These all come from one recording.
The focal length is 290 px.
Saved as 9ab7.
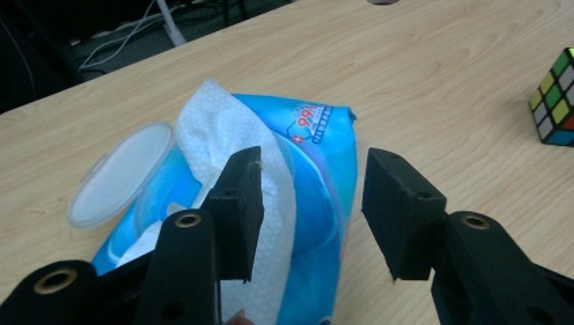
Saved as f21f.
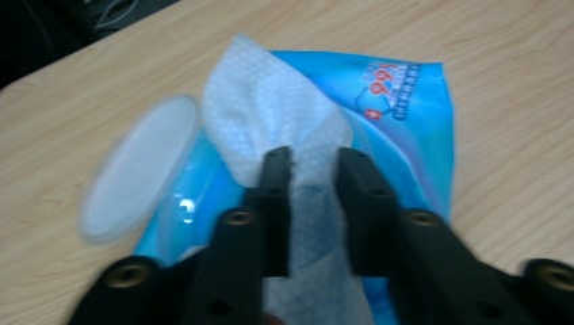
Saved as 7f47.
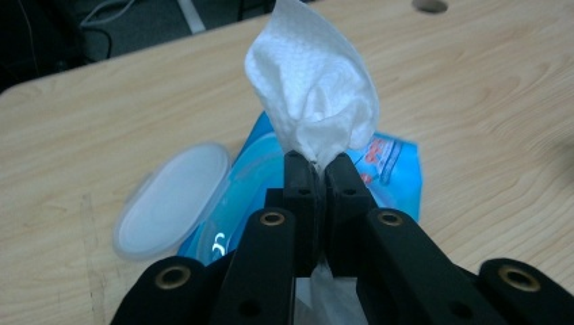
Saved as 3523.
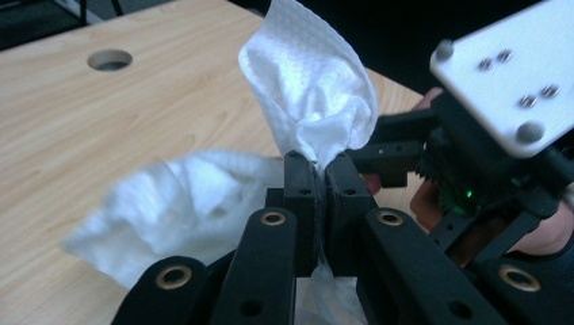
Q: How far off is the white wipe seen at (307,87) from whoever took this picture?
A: 118 millimeters
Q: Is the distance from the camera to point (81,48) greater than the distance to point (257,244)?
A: yep
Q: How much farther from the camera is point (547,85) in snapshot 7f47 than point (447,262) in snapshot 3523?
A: 257 millimeters
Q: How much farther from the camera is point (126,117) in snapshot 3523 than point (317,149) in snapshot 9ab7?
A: 113 millimeters
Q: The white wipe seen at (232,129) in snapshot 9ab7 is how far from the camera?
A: 173 millimeters
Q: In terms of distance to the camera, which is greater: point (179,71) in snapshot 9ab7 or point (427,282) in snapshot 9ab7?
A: point (179,71) in snapshot 9ab7
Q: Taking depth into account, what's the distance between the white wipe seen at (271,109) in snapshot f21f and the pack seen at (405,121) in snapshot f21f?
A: 63 millimeters
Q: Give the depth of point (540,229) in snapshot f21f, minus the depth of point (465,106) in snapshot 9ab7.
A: -126 millimeters
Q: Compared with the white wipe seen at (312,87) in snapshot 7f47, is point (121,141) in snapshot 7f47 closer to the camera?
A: nope
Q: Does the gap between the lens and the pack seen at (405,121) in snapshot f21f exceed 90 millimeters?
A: yep
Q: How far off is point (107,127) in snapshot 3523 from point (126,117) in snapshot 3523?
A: 22 millimeters
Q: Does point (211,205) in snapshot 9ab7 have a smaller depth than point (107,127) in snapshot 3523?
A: yep
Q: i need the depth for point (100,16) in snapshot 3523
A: 1459 millimeters
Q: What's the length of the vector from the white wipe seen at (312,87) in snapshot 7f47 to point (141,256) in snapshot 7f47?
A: 123 millimeters
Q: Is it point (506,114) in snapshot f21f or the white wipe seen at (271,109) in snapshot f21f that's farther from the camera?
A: point (506,114) in snapshot f21f
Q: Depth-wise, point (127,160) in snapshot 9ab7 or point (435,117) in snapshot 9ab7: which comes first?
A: point (127,160) in snapshot 9ab7
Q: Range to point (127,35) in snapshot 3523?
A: 397 millimeters
